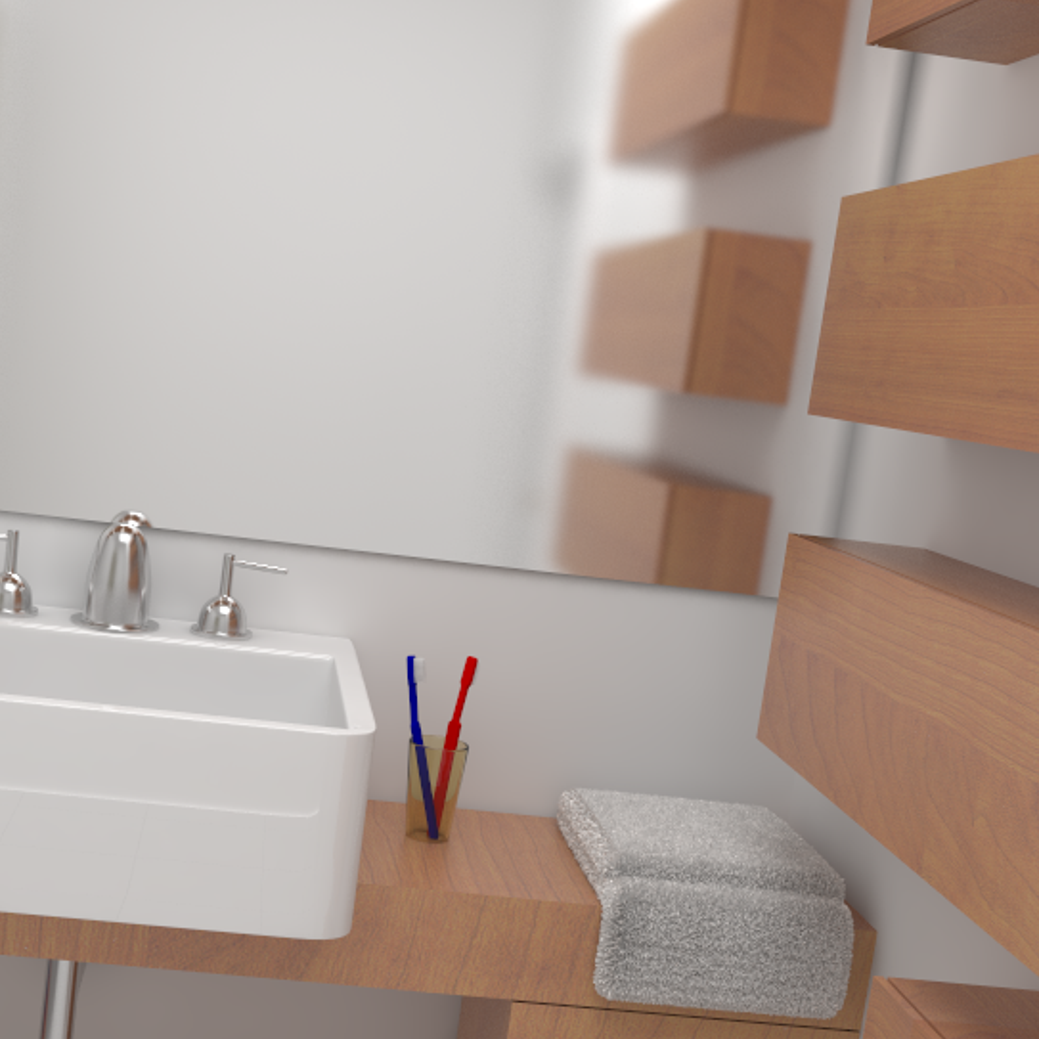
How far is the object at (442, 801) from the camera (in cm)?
213.3
